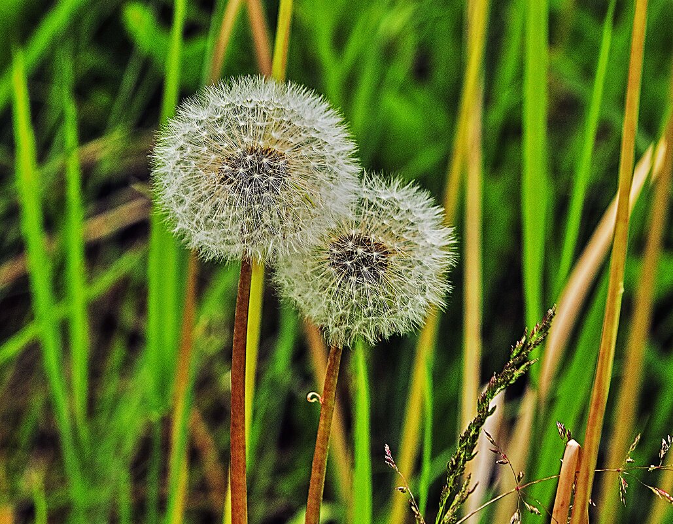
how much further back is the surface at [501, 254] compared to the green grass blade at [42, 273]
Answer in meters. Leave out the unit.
0.104
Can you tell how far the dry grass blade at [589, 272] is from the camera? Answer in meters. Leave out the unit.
0.305
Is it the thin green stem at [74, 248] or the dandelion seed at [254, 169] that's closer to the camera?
dandelion seed
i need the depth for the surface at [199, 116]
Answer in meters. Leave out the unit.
0.228
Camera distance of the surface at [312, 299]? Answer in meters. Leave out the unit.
0.226
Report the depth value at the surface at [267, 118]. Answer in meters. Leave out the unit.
0.227
